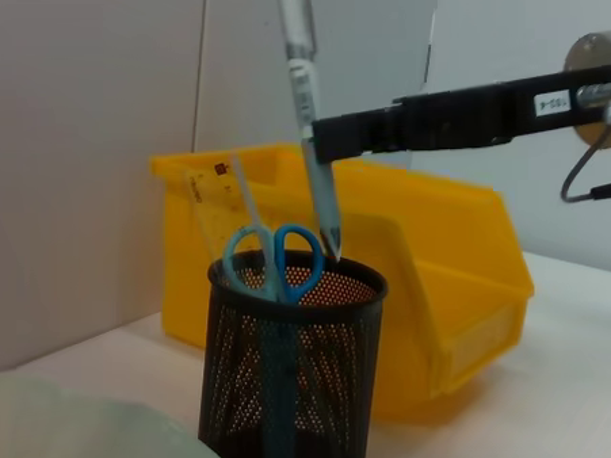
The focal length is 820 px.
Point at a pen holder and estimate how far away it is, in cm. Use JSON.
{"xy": [289, 370], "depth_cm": 35.0}
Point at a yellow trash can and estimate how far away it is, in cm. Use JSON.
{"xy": [439, 237], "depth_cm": 56.6}
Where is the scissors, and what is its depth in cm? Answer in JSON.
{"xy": [277, 289], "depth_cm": 36.2}
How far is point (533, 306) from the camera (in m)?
0.708
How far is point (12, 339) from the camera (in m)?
0.484
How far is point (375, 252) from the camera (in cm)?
44.6
